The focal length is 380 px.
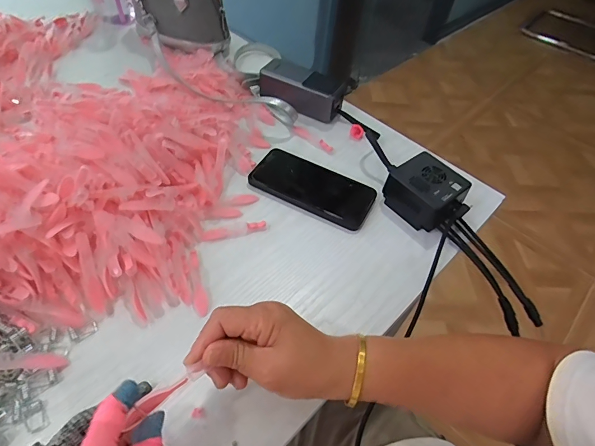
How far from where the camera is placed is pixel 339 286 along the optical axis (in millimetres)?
415

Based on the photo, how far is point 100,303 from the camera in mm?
376

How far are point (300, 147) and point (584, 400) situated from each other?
1.375ft

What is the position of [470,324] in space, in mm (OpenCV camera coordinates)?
(579, 339, 1276)

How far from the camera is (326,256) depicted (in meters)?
0.439

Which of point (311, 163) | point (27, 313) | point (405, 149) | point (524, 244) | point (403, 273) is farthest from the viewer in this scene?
point (524, 244)

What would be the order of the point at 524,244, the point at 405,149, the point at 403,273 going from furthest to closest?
the point at 524,244 > the point at 405,149 > the point at 403,273

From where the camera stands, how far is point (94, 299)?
0.376m

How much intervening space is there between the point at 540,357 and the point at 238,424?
262 mm

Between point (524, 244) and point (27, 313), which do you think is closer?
point (27, 313)

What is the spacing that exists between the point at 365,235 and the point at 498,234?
136.0cm

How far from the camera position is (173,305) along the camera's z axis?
15.19 inches

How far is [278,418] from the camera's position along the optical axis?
12.59 inches

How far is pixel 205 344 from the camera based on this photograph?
27.9cm

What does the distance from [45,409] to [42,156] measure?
0.852ft

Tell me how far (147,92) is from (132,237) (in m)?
0.308

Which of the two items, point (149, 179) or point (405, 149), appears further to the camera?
point (405, 149)

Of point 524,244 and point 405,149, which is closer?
point 405,149

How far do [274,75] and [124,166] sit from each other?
10.99 inches

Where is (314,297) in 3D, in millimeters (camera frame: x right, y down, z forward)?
(18, 79, 406)

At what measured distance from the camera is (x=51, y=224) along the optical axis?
1.270 ft

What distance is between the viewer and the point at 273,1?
180.9cm

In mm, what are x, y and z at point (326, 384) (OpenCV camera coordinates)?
(21, 119, 281)
